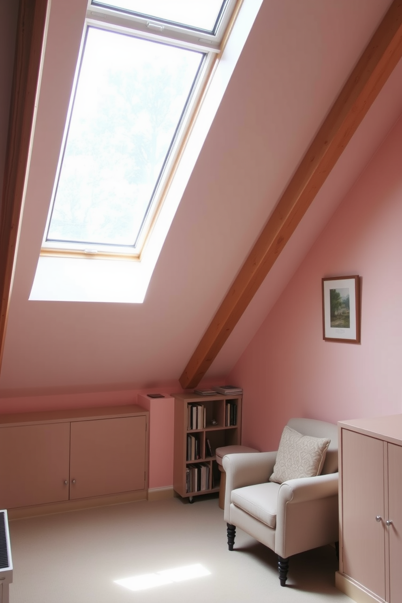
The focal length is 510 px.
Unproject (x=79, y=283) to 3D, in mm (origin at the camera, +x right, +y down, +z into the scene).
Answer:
(-893, -129, 3732)

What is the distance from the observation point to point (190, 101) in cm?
315

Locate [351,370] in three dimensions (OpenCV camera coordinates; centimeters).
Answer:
(108, 50, 365)

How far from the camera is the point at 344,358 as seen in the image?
3.73m

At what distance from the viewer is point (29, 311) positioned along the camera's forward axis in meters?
3.57

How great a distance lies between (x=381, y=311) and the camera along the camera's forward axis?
11.2 feet

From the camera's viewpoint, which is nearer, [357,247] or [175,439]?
[357,247]

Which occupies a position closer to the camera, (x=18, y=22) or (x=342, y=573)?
(x=18, y=22)

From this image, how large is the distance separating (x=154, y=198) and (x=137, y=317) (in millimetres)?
957

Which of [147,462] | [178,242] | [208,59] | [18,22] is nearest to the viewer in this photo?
[18,22]

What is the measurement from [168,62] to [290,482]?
263 centimetres

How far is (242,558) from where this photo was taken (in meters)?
3.50

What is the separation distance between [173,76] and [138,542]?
126 inches

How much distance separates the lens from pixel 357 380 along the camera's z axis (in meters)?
3.60

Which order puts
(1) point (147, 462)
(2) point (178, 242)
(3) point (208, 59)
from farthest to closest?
(1) point (147, 462) → (2) point (178, 242) → (3) point (208, 59)

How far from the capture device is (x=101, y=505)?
4395mm

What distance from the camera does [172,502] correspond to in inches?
180

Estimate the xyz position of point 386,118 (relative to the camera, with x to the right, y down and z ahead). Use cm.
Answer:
(121, -118, 330)

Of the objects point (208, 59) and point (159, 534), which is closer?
point (208, 59)

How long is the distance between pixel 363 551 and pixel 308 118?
255cm

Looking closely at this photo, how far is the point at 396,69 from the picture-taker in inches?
119

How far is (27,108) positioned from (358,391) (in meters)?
2.75

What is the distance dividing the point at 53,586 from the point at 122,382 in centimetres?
189
